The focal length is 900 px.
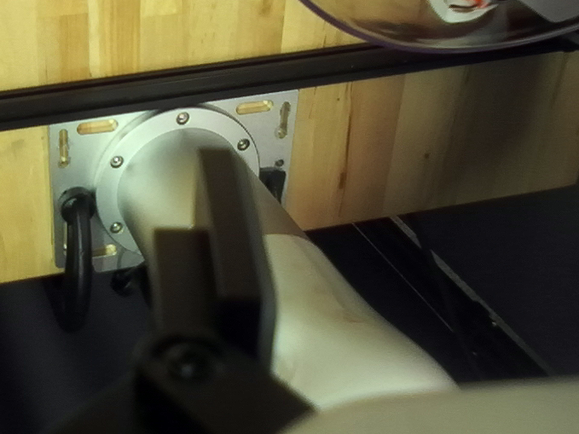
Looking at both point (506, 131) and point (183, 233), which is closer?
point (183, 233)

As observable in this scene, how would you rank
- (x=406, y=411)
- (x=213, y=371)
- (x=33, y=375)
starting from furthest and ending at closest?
(x=33, y=375) → (x=213, y=371) → (x=406, y=411)

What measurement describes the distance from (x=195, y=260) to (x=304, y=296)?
0.334 m

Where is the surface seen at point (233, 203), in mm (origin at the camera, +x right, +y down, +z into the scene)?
(-8, -2, 125)

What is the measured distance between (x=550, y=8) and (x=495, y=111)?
0.305 meters

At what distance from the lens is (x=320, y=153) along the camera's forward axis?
2.349 feet

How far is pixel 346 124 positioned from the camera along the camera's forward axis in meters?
0.713

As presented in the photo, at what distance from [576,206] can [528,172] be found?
2.41 inches

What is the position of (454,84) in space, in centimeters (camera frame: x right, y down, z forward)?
(12.4, -10.2, 73.5)

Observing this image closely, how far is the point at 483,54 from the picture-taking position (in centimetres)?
72.8

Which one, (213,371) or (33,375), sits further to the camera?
(33,375)

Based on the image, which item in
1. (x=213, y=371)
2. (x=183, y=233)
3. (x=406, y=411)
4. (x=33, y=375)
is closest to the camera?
(x=406, y=411)

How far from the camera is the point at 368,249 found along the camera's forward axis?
1.071 metres

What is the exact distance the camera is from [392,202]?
77.7cm

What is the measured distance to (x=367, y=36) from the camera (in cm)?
41.8

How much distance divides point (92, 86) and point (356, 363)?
28.4cm

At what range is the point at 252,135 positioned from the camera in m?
0.679

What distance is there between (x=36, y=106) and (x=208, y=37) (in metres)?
0.129

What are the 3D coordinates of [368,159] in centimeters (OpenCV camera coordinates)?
(6.0, -4.6, 74.0)

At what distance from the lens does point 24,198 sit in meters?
0.627

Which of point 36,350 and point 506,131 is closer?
point 506,131

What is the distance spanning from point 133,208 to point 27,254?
0.129 metres

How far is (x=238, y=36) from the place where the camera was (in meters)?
0.636
